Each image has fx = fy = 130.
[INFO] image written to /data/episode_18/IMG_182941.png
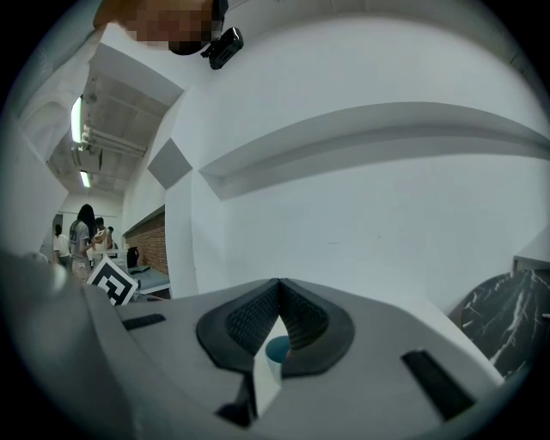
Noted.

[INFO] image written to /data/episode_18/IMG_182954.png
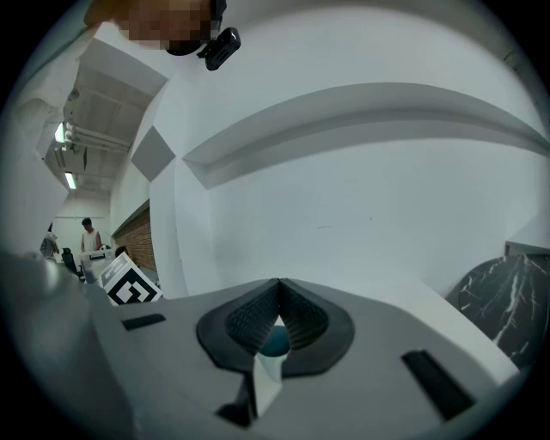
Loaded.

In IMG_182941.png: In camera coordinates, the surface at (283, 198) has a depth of 57.9 cm.
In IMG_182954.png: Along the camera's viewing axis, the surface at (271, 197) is 54.3 cm out.
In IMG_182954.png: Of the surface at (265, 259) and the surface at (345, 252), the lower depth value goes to the surface at (345, 252).
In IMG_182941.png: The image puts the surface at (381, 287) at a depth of 38.8 cm.
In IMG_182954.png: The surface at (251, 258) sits 58.4 cm from the camera.
